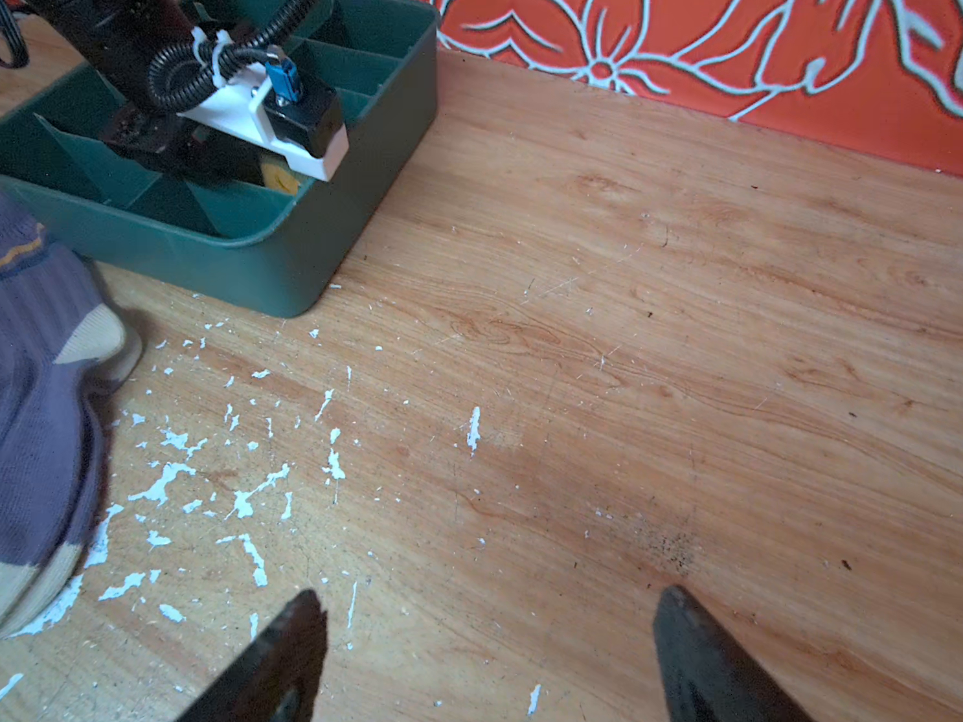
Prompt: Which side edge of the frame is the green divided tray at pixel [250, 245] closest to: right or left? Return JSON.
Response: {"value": "left"}

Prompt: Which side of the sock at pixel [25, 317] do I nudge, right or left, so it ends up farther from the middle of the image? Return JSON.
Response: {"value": "right"}

